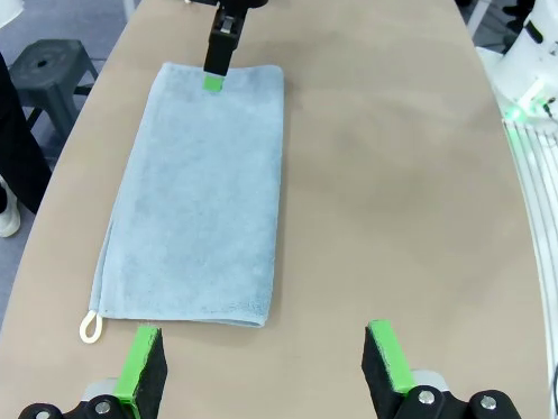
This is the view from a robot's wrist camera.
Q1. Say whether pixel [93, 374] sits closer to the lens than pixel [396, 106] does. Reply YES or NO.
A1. YES

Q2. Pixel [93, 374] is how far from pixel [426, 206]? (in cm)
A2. 40.1 cm

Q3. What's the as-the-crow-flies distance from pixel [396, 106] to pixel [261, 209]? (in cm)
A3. 25.5 cm

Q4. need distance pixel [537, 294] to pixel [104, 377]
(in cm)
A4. 48.4 cm

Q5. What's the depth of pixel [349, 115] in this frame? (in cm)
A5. 51.7 cm

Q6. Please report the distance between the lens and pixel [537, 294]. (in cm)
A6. 41.5 cm

